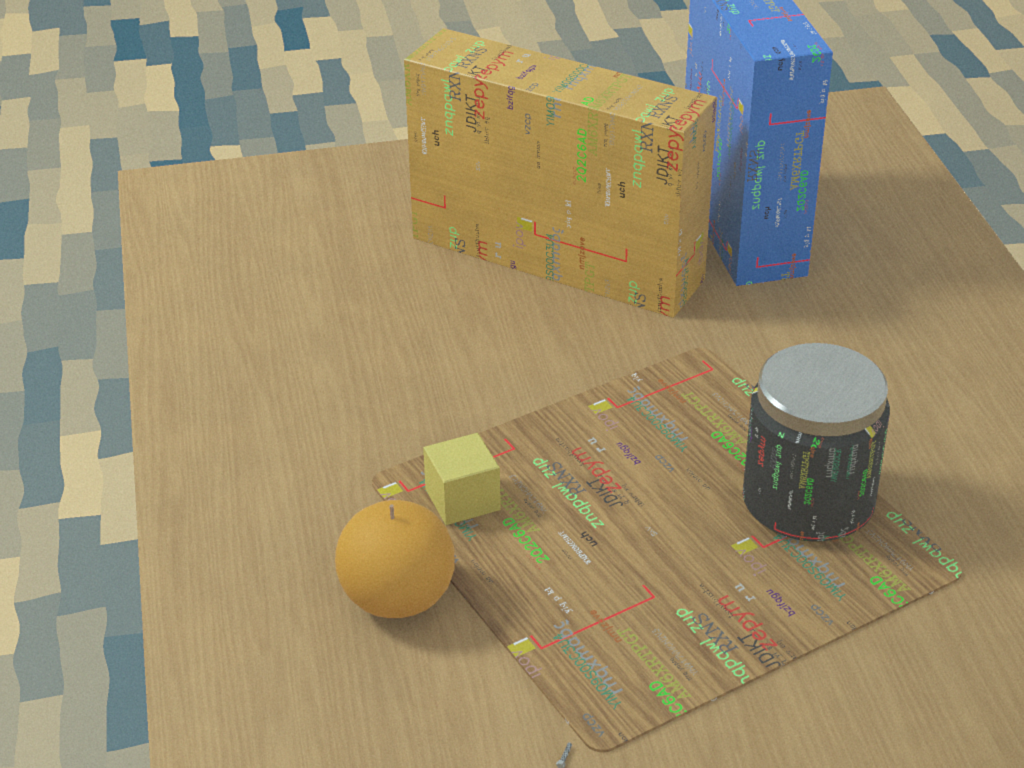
Prompt: From this vantage point, how far off is the jar near <816, 442>?
Options: 113 cm | 57 cm | 226 cm
Response: 113 cm

Prompt: Is the box near <761, 130> less than 200 cm away from where the picture was taken?
Options: Yes | No
Response: Yes

Prompt: which of the cube near <462, 478> and point <230, 296> does the camera see from farther away
Options: the cube near <462, 478> | point <230, 296>
Response: point <230, 296>

Prompt: If you stretched a string from the cube near <462, 478> straight to the jar near <816, 442>, how long would it be?
Options: 9 cm | 14 cm | 23 cm | 6 cm
Response: 23 cm

Prompt: Camera distance of point <819, 203>?
Options: 152 cm | 74 cm
Response: 152 cm

